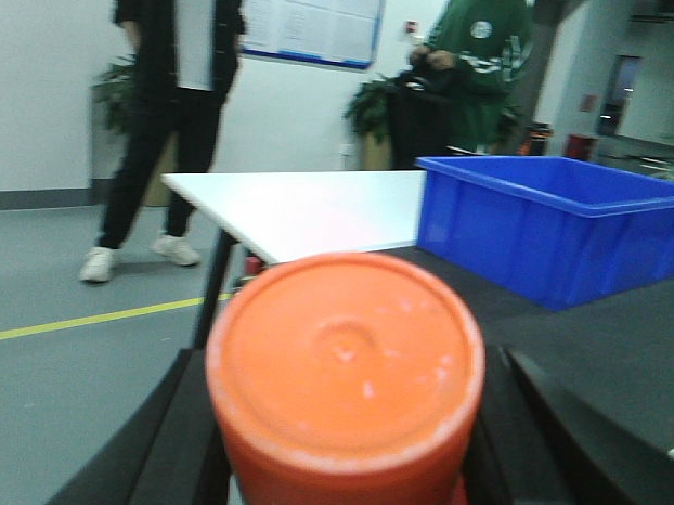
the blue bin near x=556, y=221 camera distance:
82.7 centimetres.
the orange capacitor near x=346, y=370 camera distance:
8.7 centimetres.
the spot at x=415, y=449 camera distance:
7.7 centimetres.
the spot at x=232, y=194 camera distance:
126.6 centimetres.
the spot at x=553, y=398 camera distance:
8.9 centimetres.
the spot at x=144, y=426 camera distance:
8.7 centimetres.
